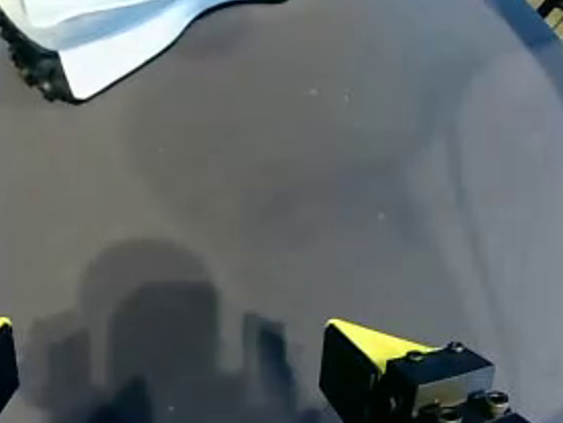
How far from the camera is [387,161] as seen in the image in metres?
0.258

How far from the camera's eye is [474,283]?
0.828 feet

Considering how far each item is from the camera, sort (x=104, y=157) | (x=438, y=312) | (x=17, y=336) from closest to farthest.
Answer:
(x=17, y=336) < (x=104, y=157) < (x=438, y=312)

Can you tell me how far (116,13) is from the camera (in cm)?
18.3

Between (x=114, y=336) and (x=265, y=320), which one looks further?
(x=265, y=320)

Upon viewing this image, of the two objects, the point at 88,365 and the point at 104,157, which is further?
the point at 104,157

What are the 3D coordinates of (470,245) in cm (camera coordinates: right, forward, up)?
(12.3, 25.8, -2.4)

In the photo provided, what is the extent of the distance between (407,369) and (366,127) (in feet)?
0.670

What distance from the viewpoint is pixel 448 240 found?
0.255 m

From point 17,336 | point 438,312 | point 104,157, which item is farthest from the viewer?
point 438,312

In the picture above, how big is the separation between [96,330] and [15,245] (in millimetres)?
63

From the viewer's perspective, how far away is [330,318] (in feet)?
0.736

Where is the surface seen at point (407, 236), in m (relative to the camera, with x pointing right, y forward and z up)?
(0.075, 0.248, -0.016)

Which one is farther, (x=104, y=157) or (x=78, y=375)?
(x=104, y=157)

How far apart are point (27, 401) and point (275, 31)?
26.5 centimetres

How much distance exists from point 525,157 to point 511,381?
159 mm

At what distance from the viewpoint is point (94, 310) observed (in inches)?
7.69

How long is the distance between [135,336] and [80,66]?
5.75 inches

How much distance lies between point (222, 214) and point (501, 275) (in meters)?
0.188

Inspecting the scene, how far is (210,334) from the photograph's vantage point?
20.7cm

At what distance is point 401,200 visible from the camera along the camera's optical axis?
0.254 metres

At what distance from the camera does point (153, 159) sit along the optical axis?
22.3cm

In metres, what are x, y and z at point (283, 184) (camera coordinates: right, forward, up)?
(0.001, 0.238, 0.015)
